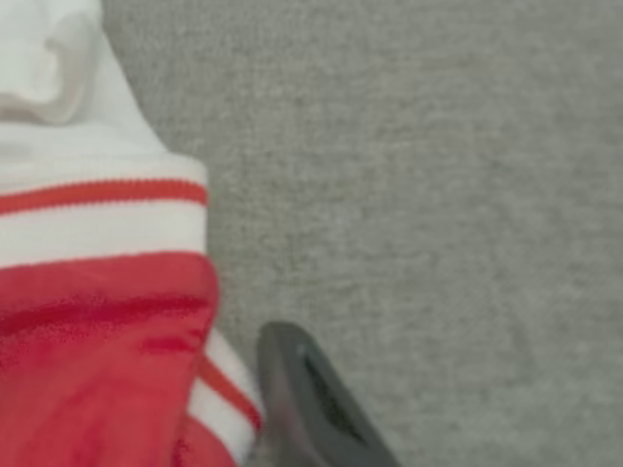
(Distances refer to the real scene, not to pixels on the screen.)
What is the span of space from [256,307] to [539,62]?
0.237 feet

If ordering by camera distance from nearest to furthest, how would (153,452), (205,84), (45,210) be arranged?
1. (153,452)
2. (45,210)
3. (205,84)

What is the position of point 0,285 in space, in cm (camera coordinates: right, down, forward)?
(-4.0, 0.6, 9.1)

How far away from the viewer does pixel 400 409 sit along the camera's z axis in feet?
0.297

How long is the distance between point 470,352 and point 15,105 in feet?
0.238

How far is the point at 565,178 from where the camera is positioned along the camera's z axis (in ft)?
0.395

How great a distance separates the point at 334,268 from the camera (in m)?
0.104

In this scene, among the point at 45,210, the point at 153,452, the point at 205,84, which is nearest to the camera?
the point at 153,452

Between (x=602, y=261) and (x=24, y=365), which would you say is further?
(x=602, y=261)

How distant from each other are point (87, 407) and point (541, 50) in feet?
0.336

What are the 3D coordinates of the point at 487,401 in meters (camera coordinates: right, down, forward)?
(0.020, 0.020, 0.093)

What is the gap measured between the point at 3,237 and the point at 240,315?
34mm

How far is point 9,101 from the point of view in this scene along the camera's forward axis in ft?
0.347

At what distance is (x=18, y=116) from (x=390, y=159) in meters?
0.057

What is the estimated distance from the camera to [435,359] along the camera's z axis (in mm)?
96

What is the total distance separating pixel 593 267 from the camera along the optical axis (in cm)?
11.0

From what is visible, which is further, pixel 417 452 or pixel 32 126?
pixel 32 126

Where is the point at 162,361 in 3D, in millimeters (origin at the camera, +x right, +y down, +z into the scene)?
(-18, 16, 88)

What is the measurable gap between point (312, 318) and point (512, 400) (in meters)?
0.025

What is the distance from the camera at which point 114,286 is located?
0.092 metres

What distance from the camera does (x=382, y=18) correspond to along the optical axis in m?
0.147

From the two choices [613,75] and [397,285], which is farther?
[613,75]

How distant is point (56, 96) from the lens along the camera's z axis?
0.109m
